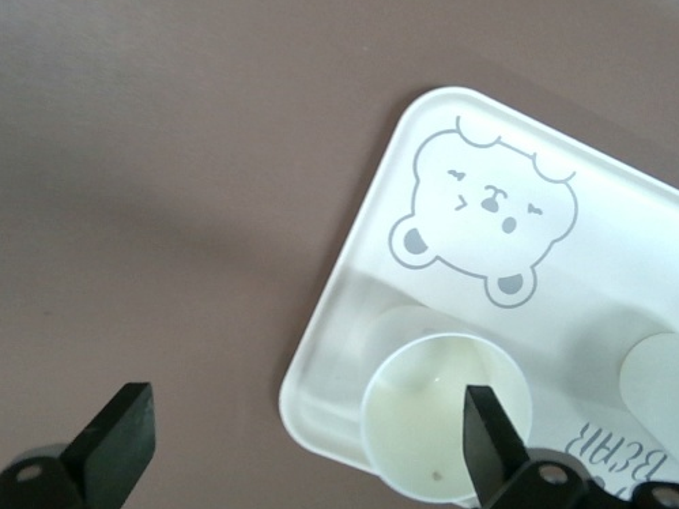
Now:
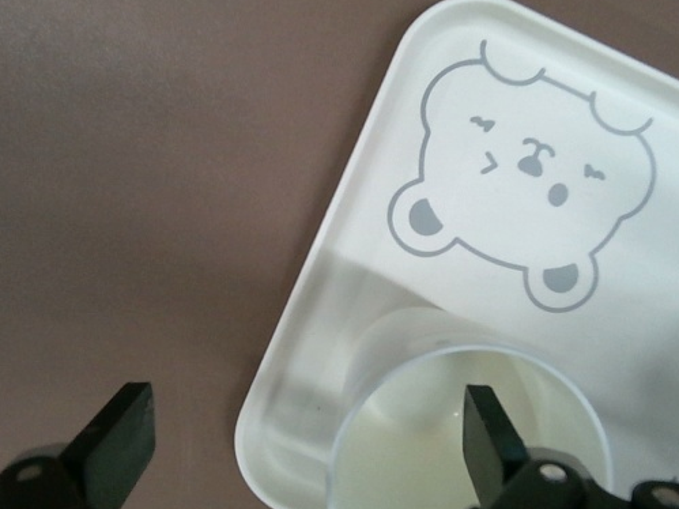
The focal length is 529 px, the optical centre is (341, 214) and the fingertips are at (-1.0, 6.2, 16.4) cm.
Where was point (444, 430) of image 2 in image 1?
[429, 392]
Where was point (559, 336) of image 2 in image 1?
[508, 325]
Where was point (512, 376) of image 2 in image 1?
[473, 352]
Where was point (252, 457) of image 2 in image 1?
[292, 413]
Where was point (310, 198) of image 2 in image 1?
[333, 226]
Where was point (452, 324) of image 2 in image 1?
[434, 317]
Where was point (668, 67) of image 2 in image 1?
[586, 137]
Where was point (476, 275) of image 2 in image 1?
[451, 282]
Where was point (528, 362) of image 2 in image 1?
[486, 345]
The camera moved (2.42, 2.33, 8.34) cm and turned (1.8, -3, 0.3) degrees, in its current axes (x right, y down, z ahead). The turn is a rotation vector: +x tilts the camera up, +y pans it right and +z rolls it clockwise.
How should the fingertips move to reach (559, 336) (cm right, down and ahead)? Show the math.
Match in image 1: (508, 325)
Lens distortion: small
With the camera's turn undone = (508, 325) rotated by (-1.8, 3, -0.3) degrees = (541, 344)
Shift in x = 541 − 559 = -18 px
Pixels from centre = 541 − 341 = 200 px
Depth = (focal length × move right − pixels from centre × move ahead) ÷ shift = (529 × 2.42 − 200 × 8.34) ÷ (-18) = (1280.18 − 1668) ÷ (-18) = -387.82 ÷ (-18) = 21.5 cm
Right of the camera = (x − centre x) × depth ÷ focal length = (559 − 341) × 21.5 ÷ 529 = 8.9 cm
Down from the camera = (y − centre y) × depth ÷ focal length = (336 − 214) × 21.5 ÷ 529 = 5.0 cm
Offset = (right, down, depth) − fingertips = (8.9, 5.0, 21.5) − (-1.0, 6.2, 16.4) = (9.9, -1.2, 5.1) cm
Is that point where the fingertips would close? no
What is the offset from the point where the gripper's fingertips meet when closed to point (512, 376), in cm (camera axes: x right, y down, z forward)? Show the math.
Match in image 1: (473, 352)
Lens distortion: small
With the camera's turn undone = (473, 352) rotated by (-1.8, 3, -0.3) degrees = (505, 371)
Shift in x = 505 − 512 = -7 px, too small to triangulate
Estimated depth ≈ 20.4 cm
Right of the camera = (x − centre x) × depth ÷ focal length = (512 − 341) × 20.4 ÷ 529 = 6.6 cm
Down from the camera = (y − centre y) × depth ÷ focal length = (376 − 214) × 20.4 ÷ 529 = 6.2 cm
Offset = (right, down, depth) − fingertips = (6.6, 6.2, 20.4) − (-1.0, 6.2, 16.4) = (7.6, 0.0, 4.0) cm
Is that point where the fingertips would close? no
